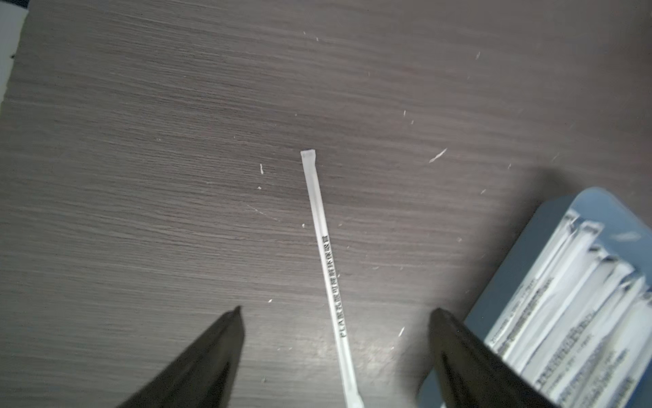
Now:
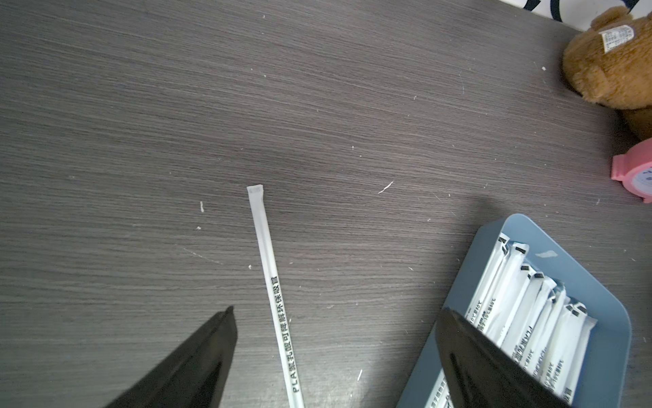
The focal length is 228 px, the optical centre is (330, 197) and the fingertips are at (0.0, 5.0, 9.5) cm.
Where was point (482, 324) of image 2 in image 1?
[535, 301]
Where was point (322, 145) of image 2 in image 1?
[373, 111]
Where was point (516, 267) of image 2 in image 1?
[583, 248]
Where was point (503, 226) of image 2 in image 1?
[573, 202]
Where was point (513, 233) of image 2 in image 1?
[585, 210]
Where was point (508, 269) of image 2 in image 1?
[572, 249]
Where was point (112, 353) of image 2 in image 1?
[197, 285]
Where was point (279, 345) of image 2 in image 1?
[329, 296]
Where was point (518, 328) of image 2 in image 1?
[577, 311]
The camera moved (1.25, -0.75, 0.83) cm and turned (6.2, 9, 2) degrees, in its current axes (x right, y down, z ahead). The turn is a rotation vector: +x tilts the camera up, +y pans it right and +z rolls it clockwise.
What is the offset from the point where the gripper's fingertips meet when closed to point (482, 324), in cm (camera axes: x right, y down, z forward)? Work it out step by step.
Same point in image 1: (535, 301)
Lens distortion: small, but non-square pixels can throw off triangulation
Estimated depth ≈ 23.2 cm
Right of the camera ≈ 15.5 cm
Down from the camera ≈ 12.1 cm
Offset = (right, down, depth) − fingertips = (15.5, 12.1, 23.2) − (0.0, 5.0, 9.5) = (15.5, 7.1, 13.7) cm
Between the fingers? no
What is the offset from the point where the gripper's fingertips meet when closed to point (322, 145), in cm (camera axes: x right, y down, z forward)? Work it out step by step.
Same point in image 1: (373, 111)
Lens distortion: small
Without the rotation = (373, 111) rotated by (-6.2, -9, -2) degrees = (333, 139)
Parallax in x = 333 − 322 = 11 px
Pixels from centre = 333 − 330 = 3 px
Depth = (focal length × move right − pixels from centre × move ahead) / parallax = (228 × 1.25 − 3 × 0.83) / 11 = (285 − 2.49) / 11 = 282.51 / 11 = 25.7 cm
Right of the camera ≈ -0.8 cm
Down from the camera ≈ -5.5 cm
Offset = (right, down, depth) − fingertips = (-0.8, -5.5, 25.7) − (0.0, 5.0, 9.5) = (-0.8, -10.5, 16.2) cm
Between the fingers? no
